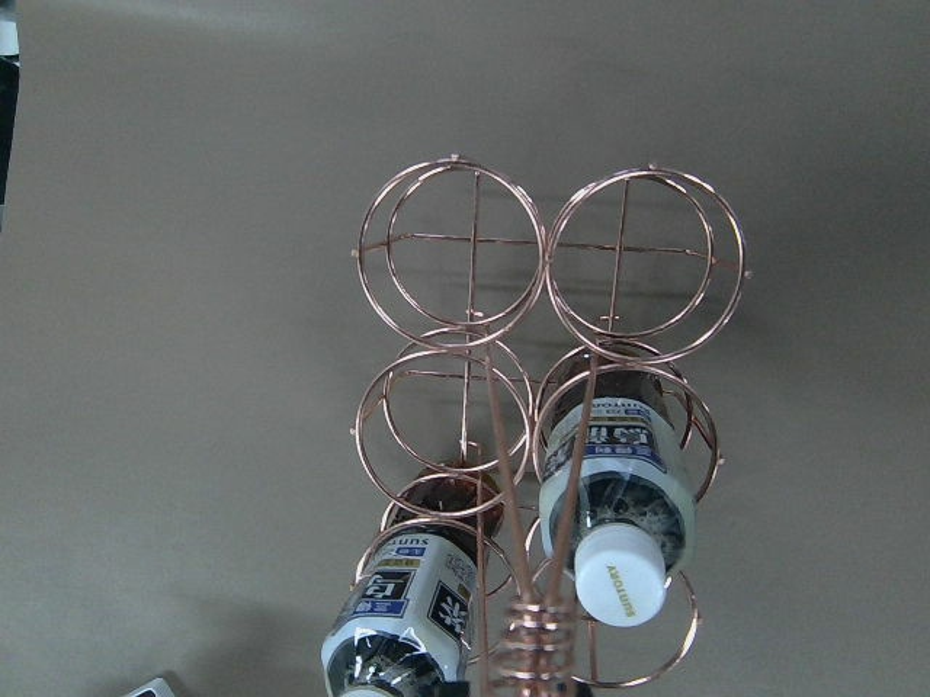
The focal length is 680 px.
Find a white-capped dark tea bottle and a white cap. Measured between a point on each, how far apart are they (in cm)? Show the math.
White-capped dark tea bottle: at (634, 511), depth ~ 27.1 cm
White cap: at (618, 559), depth ~ 24.5 cm
Offset across the image ~ 1.7 cm
Depth offset = 27.1 - 24.5 = 2.6 cm
Distance = sqrt(offset across the image**2 + depth offset**2) = sqrt(1.7**2 + 2.6**2) = 3.1 cm
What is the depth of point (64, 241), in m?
0.497
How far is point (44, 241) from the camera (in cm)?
49.9
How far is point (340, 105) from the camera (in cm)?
46.9
